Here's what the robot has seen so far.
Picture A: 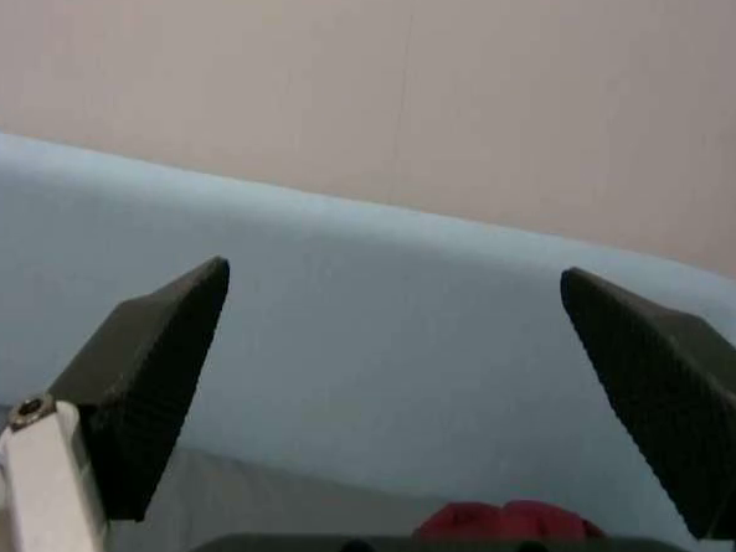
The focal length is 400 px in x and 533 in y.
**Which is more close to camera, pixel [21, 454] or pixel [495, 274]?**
Pixel [21, 454].

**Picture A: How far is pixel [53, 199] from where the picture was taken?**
About 38.9 cm.

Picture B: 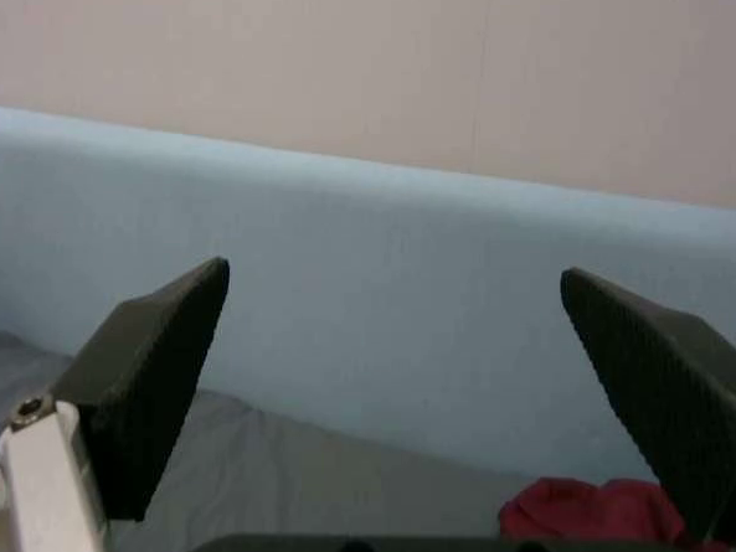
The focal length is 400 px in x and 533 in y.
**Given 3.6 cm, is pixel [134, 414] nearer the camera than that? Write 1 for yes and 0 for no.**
0

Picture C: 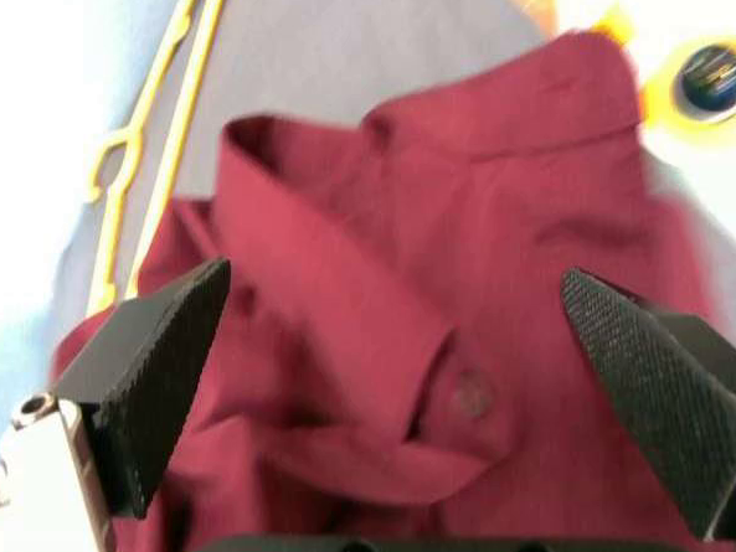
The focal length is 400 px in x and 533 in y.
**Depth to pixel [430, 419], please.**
About 16.7 cm.

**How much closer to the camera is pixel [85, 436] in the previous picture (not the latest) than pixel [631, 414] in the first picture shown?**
2.9 cm.

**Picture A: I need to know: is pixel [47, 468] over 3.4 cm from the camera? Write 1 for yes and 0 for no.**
1

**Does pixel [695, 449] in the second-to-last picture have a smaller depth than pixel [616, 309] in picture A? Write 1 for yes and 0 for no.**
1

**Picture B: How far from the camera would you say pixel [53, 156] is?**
About 45.3 cm.

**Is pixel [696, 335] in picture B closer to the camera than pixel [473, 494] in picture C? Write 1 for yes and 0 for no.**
1

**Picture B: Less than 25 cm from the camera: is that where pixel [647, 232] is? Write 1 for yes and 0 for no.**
0

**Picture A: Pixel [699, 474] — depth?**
About 7.9 cm.

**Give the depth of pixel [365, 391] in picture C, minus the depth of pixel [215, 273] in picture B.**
6.2 cm.

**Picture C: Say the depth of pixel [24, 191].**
About 45.4 cm.

